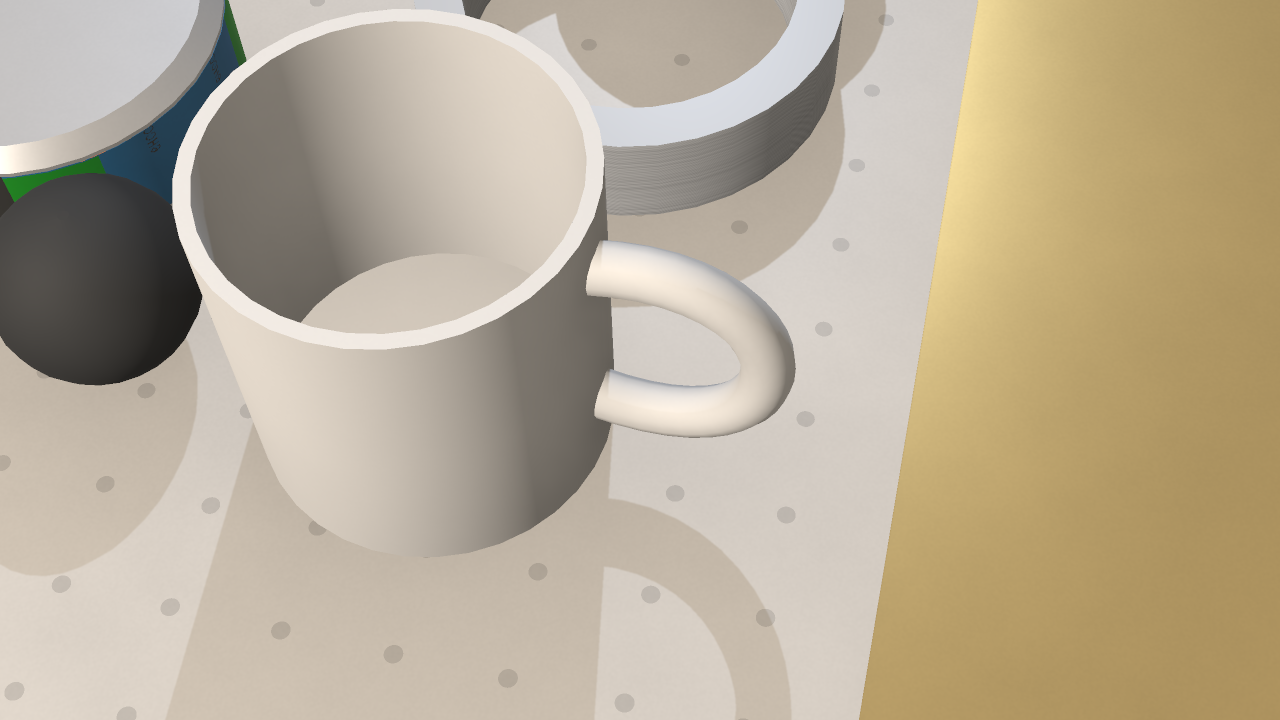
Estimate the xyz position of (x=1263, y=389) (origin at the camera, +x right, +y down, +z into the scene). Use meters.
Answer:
(0.129, 0.006, 0.358)

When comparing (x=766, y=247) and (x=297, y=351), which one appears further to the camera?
(x=766, y=247)

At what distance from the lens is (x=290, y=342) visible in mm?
278

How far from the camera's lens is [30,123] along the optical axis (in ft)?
1.16

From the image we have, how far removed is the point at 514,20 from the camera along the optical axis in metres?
0.41

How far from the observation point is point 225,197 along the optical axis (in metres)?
0.31

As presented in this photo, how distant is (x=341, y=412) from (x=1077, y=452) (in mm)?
151

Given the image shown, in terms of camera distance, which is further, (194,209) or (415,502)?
(415,502)

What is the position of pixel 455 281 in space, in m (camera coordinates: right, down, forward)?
(-0.039, -0.017, 0.369)

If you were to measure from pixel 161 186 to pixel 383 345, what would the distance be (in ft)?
0.40

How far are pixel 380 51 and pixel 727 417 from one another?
3.67 inches

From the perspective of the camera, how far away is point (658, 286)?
293 millimetres

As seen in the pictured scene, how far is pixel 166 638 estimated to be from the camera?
1.085 feet

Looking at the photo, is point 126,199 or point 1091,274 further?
point 1091,274

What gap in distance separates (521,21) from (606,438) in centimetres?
11.8

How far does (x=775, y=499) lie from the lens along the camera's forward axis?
34.5 cm

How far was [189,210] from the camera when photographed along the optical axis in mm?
290
